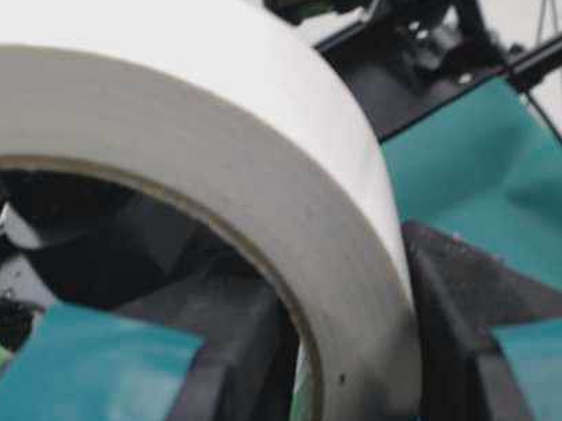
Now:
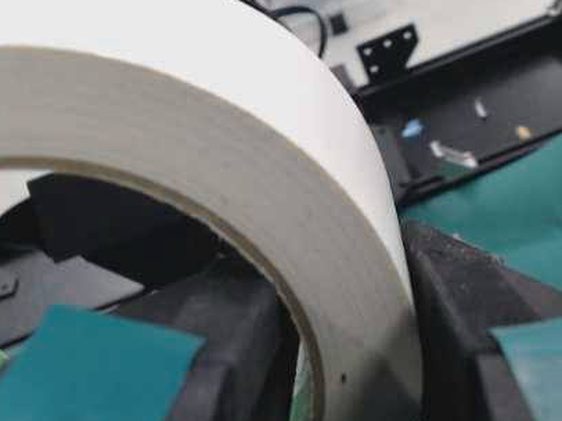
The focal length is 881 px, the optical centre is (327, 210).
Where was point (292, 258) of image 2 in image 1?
moved
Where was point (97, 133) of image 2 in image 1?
moved
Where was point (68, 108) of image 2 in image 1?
moved
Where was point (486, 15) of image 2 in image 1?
out of view
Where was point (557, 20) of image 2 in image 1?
[369, 25]
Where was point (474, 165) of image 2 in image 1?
hidden
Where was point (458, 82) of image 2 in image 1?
hidden
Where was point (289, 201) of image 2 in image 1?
moved
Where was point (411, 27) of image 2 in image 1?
hidden
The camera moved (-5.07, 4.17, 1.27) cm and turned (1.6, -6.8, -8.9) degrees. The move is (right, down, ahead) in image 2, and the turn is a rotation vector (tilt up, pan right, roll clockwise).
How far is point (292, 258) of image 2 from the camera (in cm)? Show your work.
Same point in image 1: it moved, so can't triangulate
Depth ≈ 11.3 cm
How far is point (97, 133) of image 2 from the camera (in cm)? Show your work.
Same point in image 1: it moved, so can't triangulate
Depth ≈ 10.4 cm
